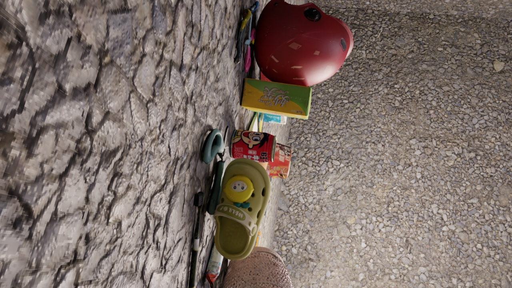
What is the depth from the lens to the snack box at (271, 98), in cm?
92.8
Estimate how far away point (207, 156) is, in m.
0.65
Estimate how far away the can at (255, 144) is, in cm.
81.4
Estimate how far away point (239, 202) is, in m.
0.61
